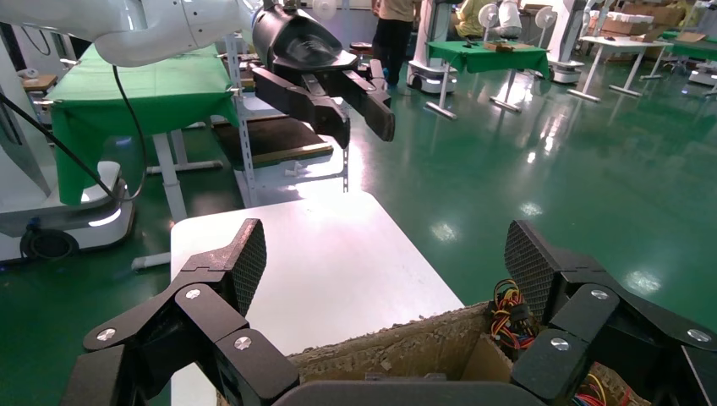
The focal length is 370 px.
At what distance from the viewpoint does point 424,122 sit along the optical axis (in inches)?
144.16

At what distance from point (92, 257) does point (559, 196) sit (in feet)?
9.293

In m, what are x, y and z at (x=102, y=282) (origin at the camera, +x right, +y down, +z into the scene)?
(-1.189, 0.344, 1.681)

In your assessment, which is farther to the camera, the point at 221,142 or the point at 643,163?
the point at 643,163

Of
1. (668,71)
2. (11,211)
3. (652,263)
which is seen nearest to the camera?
(11,211)

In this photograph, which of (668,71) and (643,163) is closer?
(643,163)

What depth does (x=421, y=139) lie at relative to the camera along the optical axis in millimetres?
3314

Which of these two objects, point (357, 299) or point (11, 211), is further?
point (11, 211)

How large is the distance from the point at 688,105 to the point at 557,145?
2.778 m

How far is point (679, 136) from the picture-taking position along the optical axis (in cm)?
365.3

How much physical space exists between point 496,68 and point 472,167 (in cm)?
131.1

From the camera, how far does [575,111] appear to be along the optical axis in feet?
13.517

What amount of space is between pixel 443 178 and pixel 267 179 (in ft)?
4.689

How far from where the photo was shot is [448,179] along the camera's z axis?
2.705m

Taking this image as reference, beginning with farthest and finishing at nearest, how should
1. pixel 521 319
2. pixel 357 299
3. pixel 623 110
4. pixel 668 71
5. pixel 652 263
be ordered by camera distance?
pixel 668 71
pixel 623 110
pixel 652 263
pixel 357 299
pixel 521 319

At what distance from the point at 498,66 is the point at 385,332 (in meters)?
3.704

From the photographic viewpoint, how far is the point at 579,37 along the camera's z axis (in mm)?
5083

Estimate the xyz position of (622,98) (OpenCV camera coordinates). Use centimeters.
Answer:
(332.3, -138.2, 464.0)

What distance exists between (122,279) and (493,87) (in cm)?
454.5

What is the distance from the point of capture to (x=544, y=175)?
280.1 centimetres

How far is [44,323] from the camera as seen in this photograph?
1487 millimetres

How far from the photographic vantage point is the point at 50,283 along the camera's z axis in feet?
5.476

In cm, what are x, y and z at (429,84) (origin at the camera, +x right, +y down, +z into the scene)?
(80.2, -143.6, 429.4)
